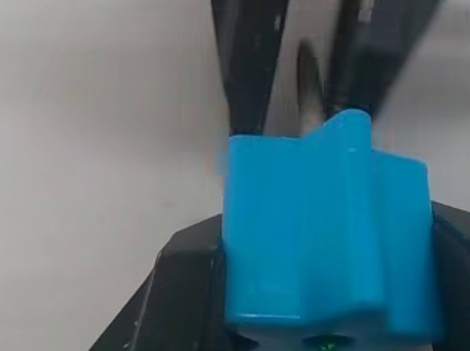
**How broad is the small blue plastic block seen at (327, 241)? Measure in metres.**
0.029

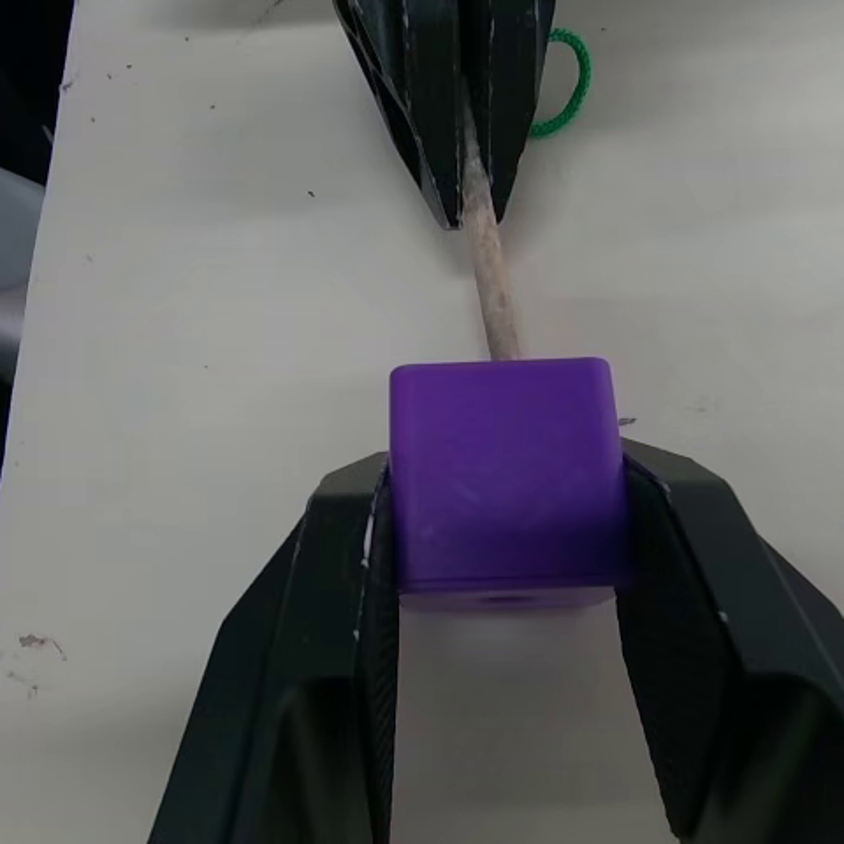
**How broad is the purple block seen at (505, 475)? Measure in metres.**
0.027

